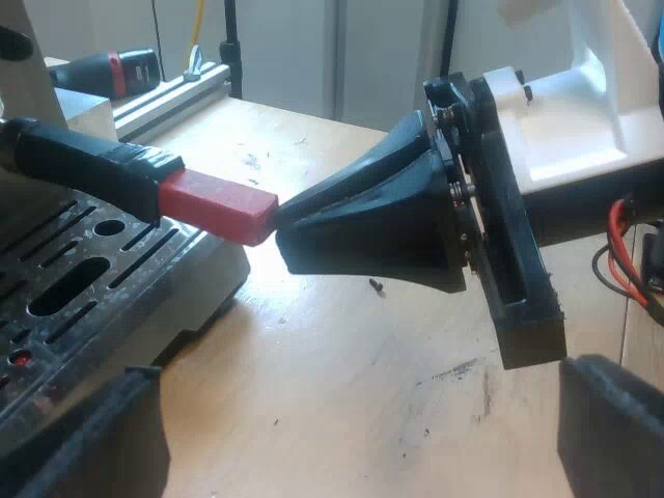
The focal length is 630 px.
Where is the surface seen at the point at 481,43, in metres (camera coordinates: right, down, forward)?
(0.264, -0.414, 1.182)

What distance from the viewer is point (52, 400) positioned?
29.8 cm

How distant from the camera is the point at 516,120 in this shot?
0.713 ft

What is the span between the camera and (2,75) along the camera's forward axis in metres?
0.372

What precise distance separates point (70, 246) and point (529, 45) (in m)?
0.970

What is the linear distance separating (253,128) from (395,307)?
0.318 meters

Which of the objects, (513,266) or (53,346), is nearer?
(513,266)

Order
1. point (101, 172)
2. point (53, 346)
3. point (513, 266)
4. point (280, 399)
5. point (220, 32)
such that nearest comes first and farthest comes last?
point (513, 266) → point (101, 172) → point (53, 346) → point (280, 399) → point (220, 32)

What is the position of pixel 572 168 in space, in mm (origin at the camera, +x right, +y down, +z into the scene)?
(76, -32, 208)

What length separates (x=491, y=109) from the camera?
217 mm

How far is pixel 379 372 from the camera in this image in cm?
39.0

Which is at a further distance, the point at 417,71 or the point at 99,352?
the point at 417,71

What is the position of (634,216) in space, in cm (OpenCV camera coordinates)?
(9.9, -1.6, 21.3)

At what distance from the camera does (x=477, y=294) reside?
458 millimetres

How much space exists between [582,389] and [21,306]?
0.320m

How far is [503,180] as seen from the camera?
205 millimetres

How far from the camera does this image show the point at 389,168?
247mm

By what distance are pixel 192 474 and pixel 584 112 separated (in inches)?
9.87

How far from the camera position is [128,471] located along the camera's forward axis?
10.2 cm

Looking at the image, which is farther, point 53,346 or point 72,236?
point 72,236

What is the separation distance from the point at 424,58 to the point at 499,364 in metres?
0.959

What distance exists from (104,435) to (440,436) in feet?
0.930

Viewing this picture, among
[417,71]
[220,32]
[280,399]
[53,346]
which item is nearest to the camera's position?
[53,346]
